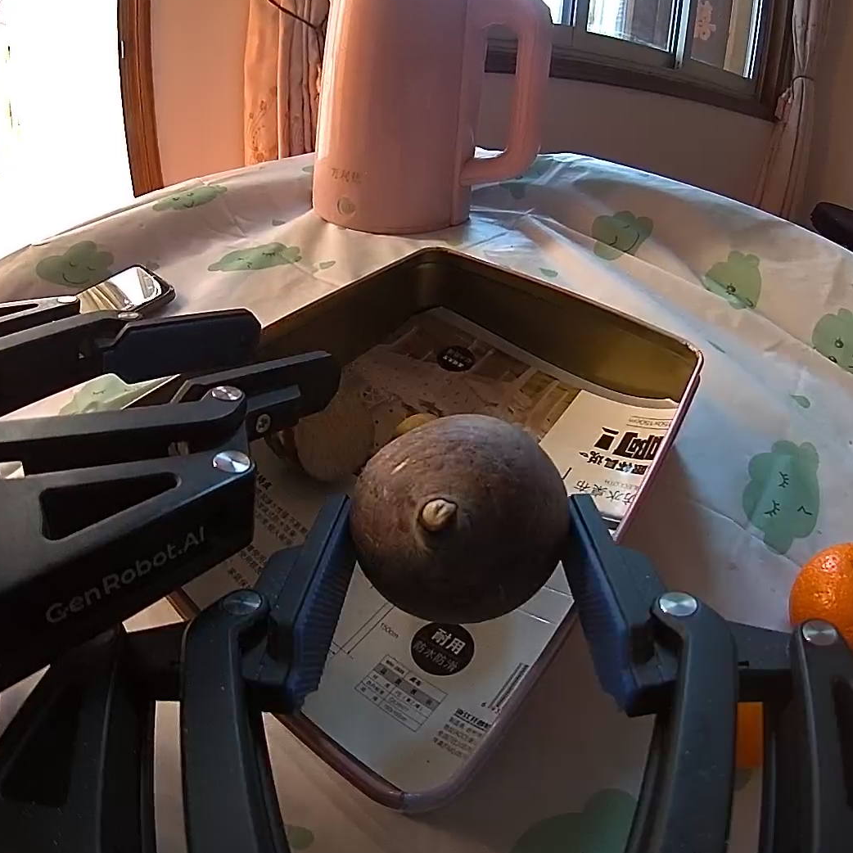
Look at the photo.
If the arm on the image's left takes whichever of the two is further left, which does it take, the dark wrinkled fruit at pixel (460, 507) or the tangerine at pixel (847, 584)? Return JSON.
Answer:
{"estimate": "the dark wrinkled fruit"}
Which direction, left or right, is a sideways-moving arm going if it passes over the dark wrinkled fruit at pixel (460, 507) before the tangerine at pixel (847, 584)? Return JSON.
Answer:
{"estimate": "right"}
